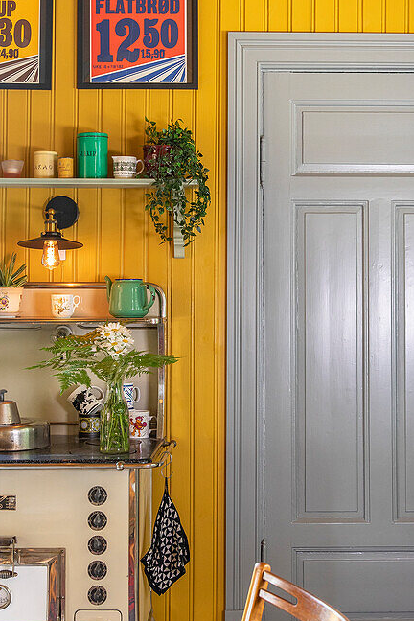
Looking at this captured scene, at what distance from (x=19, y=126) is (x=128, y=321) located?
33.6 inches

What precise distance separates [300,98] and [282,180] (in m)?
0.32

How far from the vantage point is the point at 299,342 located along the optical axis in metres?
3.24

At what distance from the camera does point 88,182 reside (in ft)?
9.88

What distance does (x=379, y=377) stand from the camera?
10.6 feet

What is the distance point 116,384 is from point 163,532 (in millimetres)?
544

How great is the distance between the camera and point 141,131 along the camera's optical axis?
321 centimetres

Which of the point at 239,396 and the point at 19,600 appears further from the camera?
the point at 239,396

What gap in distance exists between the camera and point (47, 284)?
3218 mm

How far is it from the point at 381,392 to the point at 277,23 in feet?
4.76

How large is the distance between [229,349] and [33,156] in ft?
3.37

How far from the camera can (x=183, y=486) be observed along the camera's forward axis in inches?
128

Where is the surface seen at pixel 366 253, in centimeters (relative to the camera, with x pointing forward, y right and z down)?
(323, 61, -22)

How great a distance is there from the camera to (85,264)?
3239 millimetres

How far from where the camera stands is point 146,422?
3095 mm

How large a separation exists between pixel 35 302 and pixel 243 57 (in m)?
1.20

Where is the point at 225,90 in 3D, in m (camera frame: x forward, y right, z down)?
(3.19, 0.07, -0.83)

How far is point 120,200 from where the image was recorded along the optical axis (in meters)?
3.23

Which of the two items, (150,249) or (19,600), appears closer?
(19,600)

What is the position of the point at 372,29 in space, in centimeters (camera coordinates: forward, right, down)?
(316, 62, -106)
